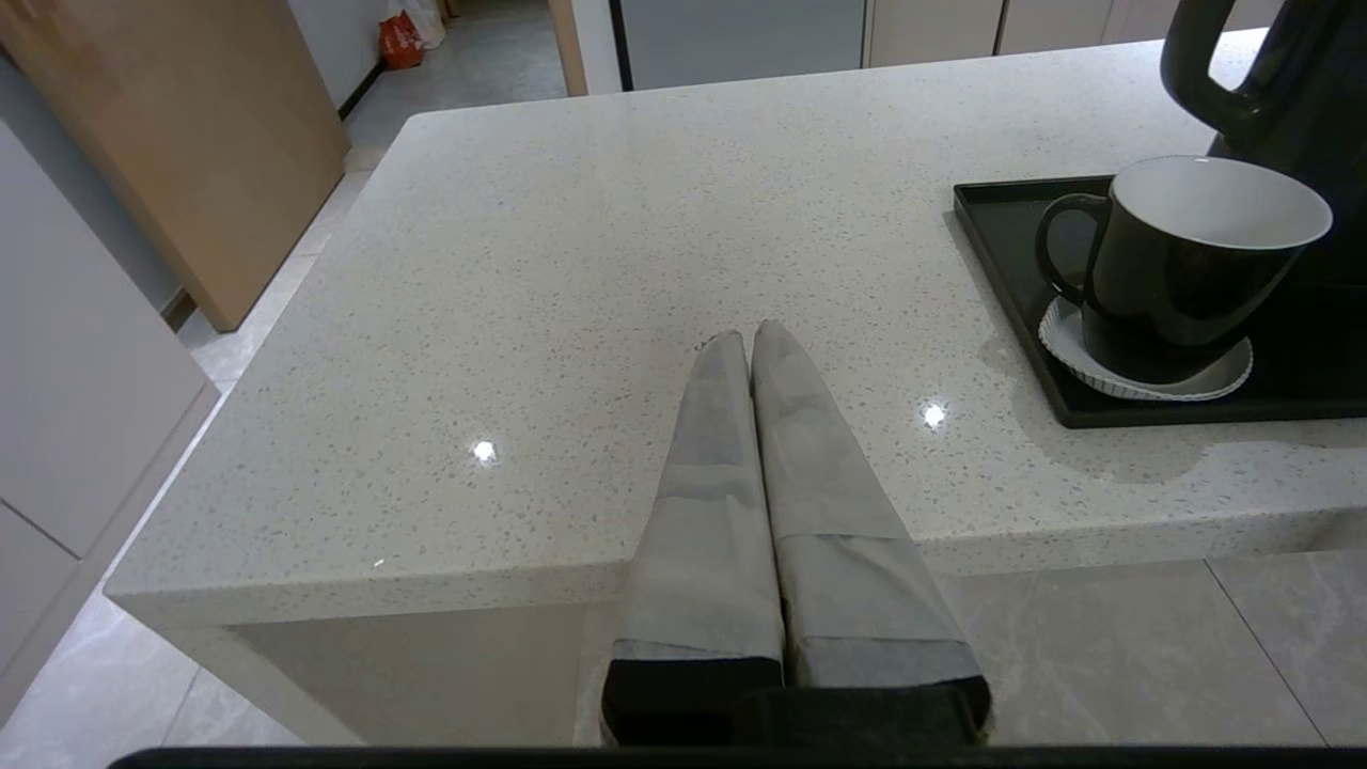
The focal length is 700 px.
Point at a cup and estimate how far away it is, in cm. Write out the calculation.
Position in the image: (1208, 220)
Edge pixels: (1140, 161), (1242, 337)
Size in the image = sqrt((1242 - 1140)^2 + (337 - 161)^2) = 203 px
Real size: about 10.5 cm
Depth = focal length * real size / size in the image = 700 * 10.5 / 203 = 36.2 cm
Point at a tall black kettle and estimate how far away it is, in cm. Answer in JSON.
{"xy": [1288, 119], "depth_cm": 38.2}
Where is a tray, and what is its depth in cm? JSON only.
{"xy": [999, 206], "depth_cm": 53.9}
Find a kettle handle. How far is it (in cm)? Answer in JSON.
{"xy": [1222, 108], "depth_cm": 39.5}
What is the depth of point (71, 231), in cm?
149.8
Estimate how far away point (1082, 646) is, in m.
1.045
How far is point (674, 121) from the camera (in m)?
0.717
